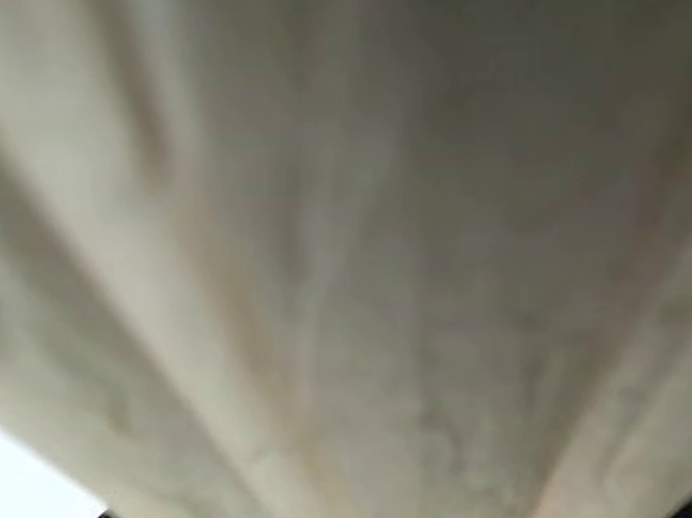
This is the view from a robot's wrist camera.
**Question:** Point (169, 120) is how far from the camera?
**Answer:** About 2.1 inches

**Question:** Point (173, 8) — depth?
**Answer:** About 2.1 inches

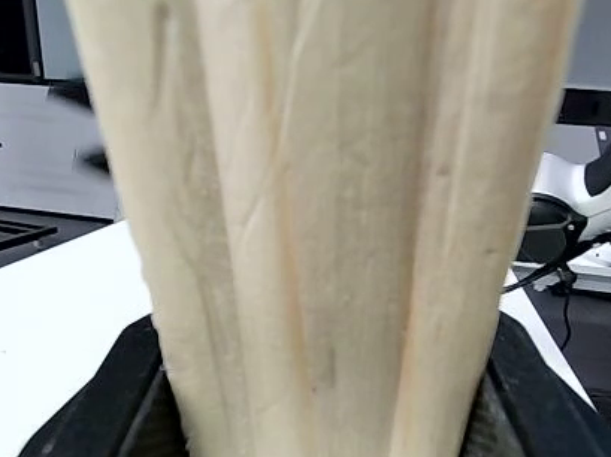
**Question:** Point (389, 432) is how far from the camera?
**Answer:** About 2.5 inches

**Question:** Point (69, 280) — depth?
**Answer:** About 23.0 inches

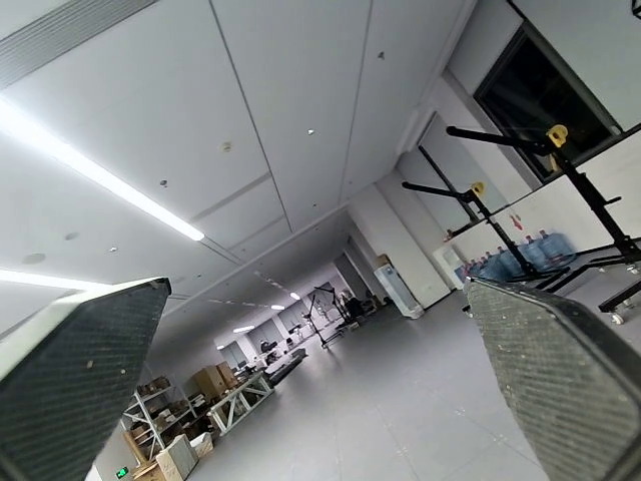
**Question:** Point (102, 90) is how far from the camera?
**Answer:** About 62.9 inches

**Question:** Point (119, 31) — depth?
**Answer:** About 55.1 inches

